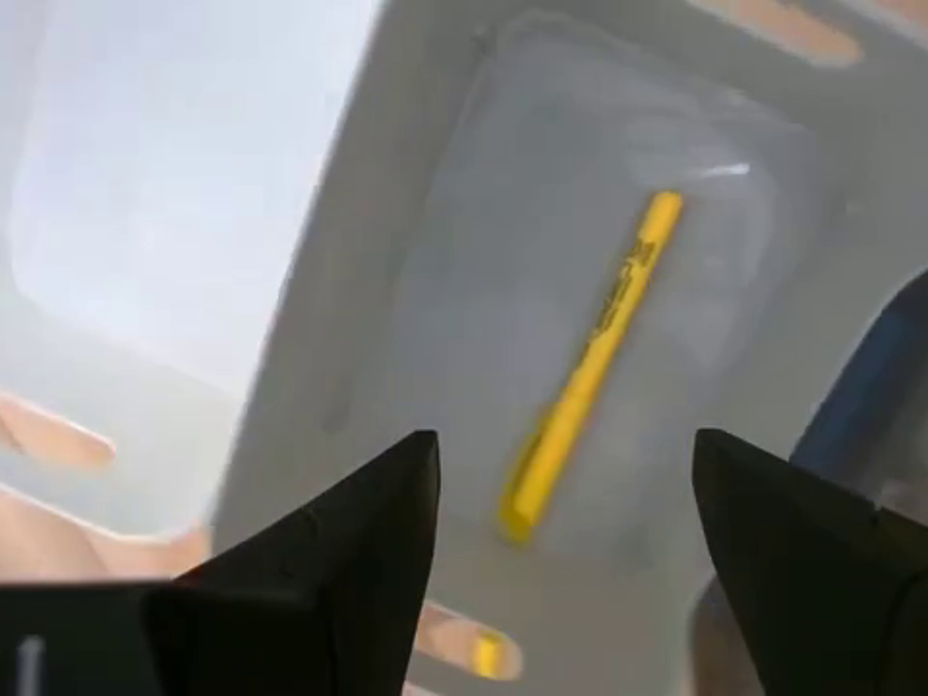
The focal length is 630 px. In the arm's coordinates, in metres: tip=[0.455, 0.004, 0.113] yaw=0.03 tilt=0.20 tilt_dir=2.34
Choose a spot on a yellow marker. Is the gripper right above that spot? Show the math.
Yellow marker: at (588, 368)
Going straight down, the gripper lands at: (589, 345)
Offset right in the image ≈ 0.000 m
Offset up in the image ≈ -0.008 m
Image right, in the arm's axes = (cos(yaw), sin(yaw)) = (cos(0.03), sin(0.03)) = (1.000, 0.030)
Image up, in the arm's axes = (-sin(yaw), cos(yaw)) = (-0.030, 1.000)
Move = offset right × image right + offset up × image up = 0.000 × (1.000, 0.030) + (-0.008) × (-0.030, 1.000) = (0.000, -0.008) m
New position = tip + move = (0.455, 0.004) + (0.000, -0.008) = (0.455, -0.004) m
Distance to move = √(0.000² + (-0.008)²) = 0.008 m
Lined up (within 0.02 m)? 0.008 < 0.02, so yes
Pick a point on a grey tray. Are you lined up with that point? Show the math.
Grey tray: at (374, 290)
Going straight down, the gripper lands at: (589, 345)
Offset right in the image ≈ -0.070 m
Offset up in the image ≈ 0.020 m
Image right, in the arm's axes = (cos(yaw), sin(yaw)) = (cos(0.03), sin(0.03)) = (1.000, 0.030)
Image up, in the arm's axes = (-sin(yaw), cos(yaw)) = (-0.030, 1.000)
Move = offset right × image right + offset up × image up = -0.070 × (1.000, 0.030) + 0.020 × (-0.030, 1.000) = (-0.071, 0.018) m
New position = tip + move = (0.455, 0.004) + (-0.071, 0.018) = (0.384, 0.022) m
Distance to move = √((-0.071)² + 0.018²) = 0.073 m
Lined up (within 0.02 m)? 0.073 ≥ 0.02, so no
